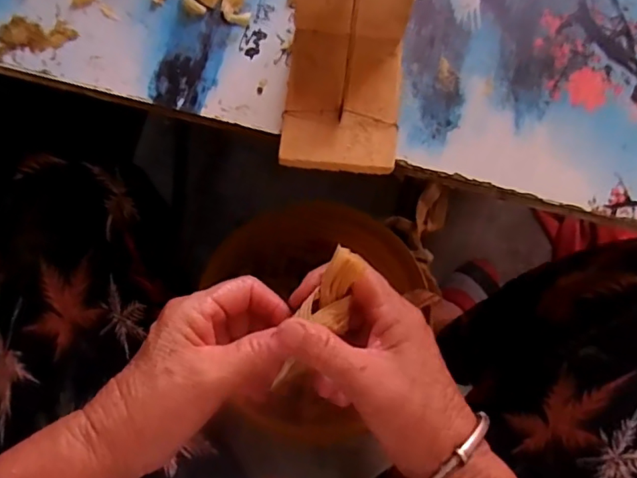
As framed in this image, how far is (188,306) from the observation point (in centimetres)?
29.8

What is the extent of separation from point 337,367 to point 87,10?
30.2cm

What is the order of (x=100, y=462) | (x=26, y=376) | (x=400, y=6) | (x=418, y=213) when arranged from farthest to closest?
1. (x=418, y=213)
2. (x=26, y=376)
3. (x=400, y=6)
4. (x=100, y=462)

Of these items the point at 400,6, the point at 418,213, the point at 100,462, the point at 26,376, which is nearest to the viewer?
the point at 100,462

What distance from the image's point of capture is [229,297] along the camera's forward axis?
310mm

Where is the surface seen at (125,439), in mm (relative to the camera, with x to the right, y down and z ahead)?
(-97, 101, 263)

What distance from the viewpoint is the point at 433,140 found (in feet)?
1.174

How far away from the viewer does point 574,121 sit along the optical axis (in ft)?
1.206

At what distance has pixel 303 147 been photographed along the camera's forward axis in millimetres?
339

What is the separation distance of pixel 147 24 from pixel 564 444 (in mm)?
400

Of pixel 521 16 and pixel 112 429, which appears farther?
pixel 521 16

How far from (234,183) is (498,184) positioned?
21.56 inches

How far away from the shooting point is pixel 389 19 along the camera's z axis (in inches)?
13.56

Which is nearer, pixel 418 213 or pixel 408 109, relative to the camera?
pixel 408 109

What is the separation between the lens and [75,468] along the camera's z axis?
0.254 metres

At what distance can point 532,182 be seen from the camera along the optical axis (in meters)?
0.354

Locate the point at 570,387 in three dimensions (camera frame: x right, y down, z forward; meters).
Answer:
(0.168, 0.099, 0.364)

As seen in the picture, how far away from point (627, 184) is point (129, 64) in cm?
34.1

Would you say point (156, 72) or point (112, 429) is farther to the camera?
point (156, 72)

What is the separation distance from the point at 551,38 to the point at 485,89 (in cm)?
6.6

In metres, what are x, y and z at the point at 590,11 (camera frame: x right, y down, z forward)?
(0.195, -0.164, 0.394)

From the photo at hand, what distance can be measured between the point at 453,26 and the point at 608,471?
31.1cm

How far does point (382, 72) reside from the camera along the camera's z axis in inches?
13.99
